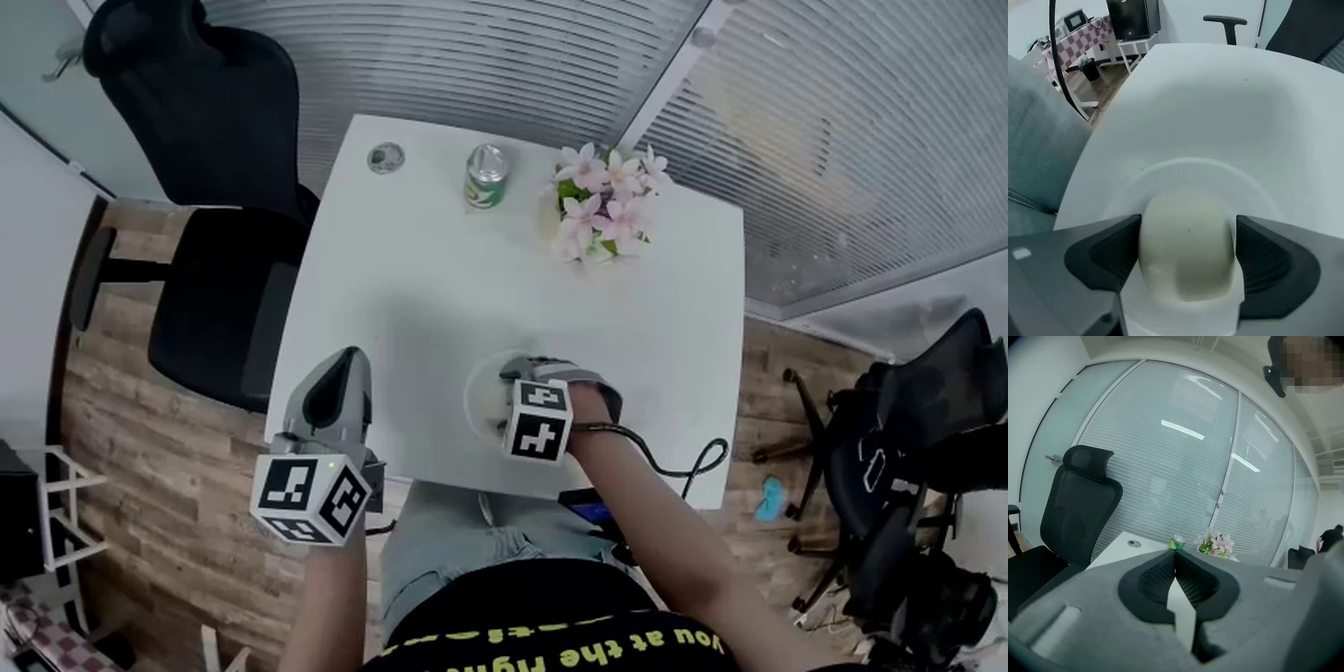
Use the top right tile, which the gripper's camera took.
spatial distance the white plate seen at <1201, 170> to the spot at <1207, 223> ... 53 millimetres
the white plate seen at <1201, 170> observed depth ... 122 millimetres
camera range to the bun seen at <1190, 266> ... 69 millimetres
